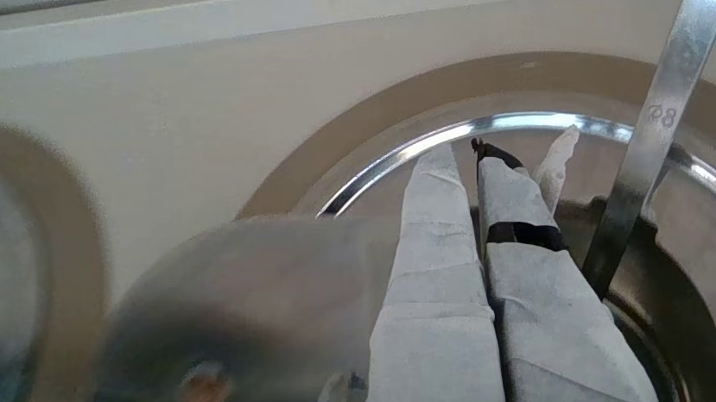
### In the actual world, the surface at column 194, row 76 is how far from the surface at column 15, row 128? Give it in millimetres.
~115 mm

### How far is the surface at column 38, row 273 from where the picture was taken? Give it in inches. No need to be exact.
~12 in

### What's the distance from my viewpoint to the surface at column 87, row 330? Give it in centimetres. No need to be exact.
~28 cm

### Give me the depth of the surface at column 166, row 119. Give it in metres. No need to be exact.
~0.34 m

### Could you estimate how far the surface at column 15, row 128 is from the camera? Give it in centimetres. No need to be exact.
~36 cm

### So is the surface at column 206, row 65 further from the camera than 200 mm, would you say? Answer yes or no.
Yes

